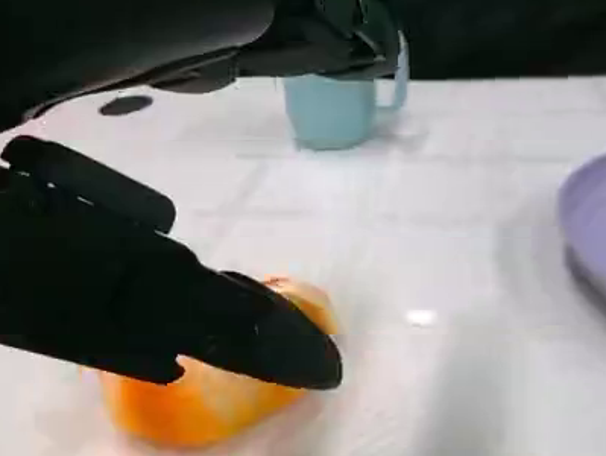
Question: Which is closer: the spot at pixel column 128, row 453, the spot at pixel column 175, row 180?
Answer: the spot at pixel column 128, row 453

Question: Which is closer: the spot at pixel column 567, row 391, the spot at pixel column 287, row 148?
Answer: the spot at pixel column 567, row 391

Question: Which is closer: the spot at pixel column 506, row 55, the spot at pixel column 498, row 90?
Answer: the spot at pixel column 498, row 90

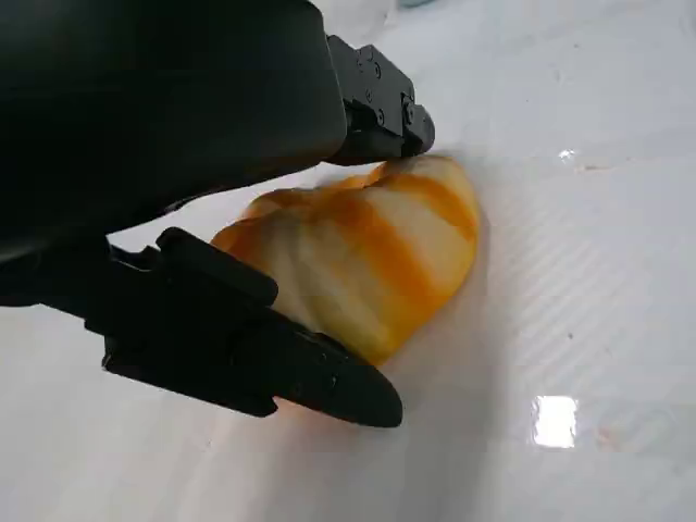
Question: Which is closer: the spot at pixel column 582, row 116, the spot at pixel column 333, row 486?
Answer: the spot at pixel column 333, row 486

Question: Which is closer: the spot at pixel column 567, row 222, the spot at pixel column 61, row 400?
Answer: the spot at pixel column 567, row 222

Question: Which is closer: the spot at pixel column 573, row 282, the spot at pixel column 549, row 471?
Answer: the spot at pixel column 549, row 471

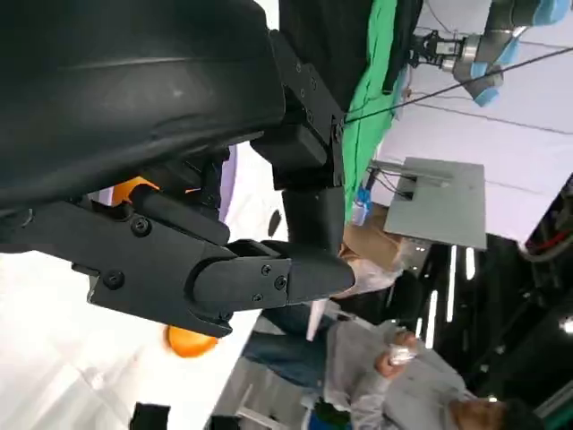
Question: Which is closer: the spot at pixel column 356, row 26, the spot at pixel column 484, row 133?
Answer: the spot at pixel column 356, row 26

Question: Which is closer: the spot at pixel column 427, row 70, the spot at pixel column 524, row 367?
Answer: the spot at pixel column 427, row 70

Question: Which is closer: the spot at pixel column 473, row 227, the spot at pixel column 458, row 154?
Answer: the spot at pixel column 473, row 227

